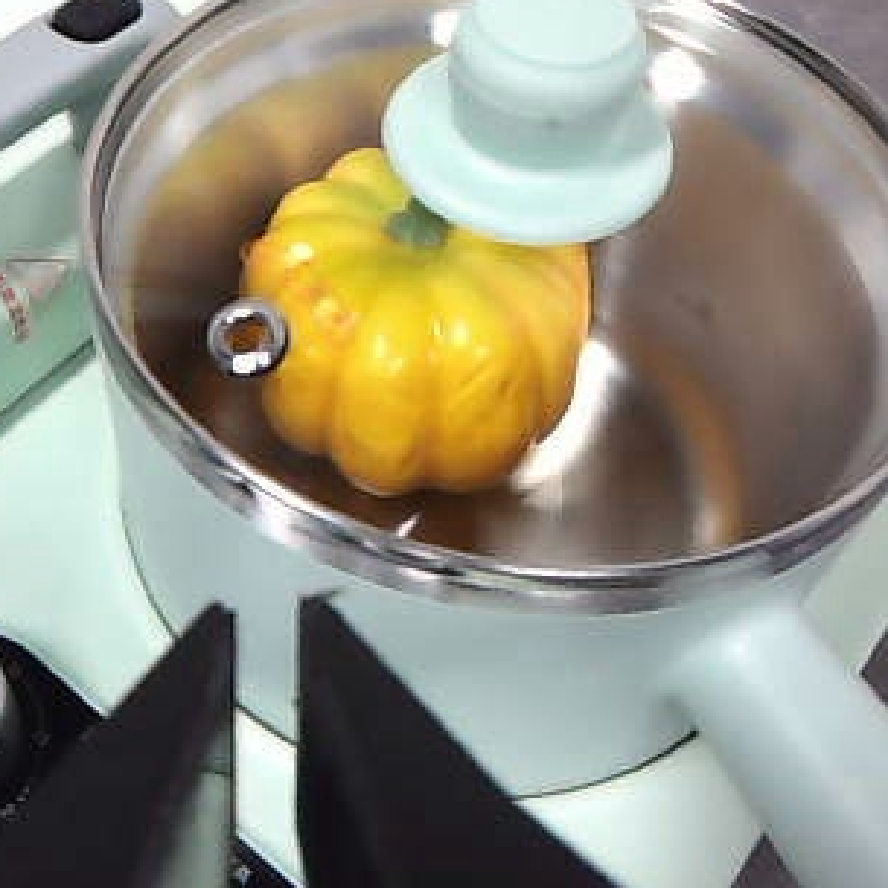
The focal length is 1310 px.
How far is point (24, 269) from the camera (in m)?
0.304
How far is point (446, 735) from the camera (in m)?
0.094
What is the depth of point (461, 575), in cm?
19.9
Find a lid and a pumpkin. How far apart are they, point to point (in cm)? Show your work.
Lid: at (772, 347), depth ~ 27.7 cm
Pumpkin: at (423, 371), depth ~ 27.4 cm
Offset in the image plane ~ 7.4 cm
Depth offset = 27.7 - 27.4 = 0.3 cm
Straight-line distance = sqrt(offset in the image plane**2 + depth offset**2) = sqrt(7.4**2 + 0.3**2) = 7.4 cm
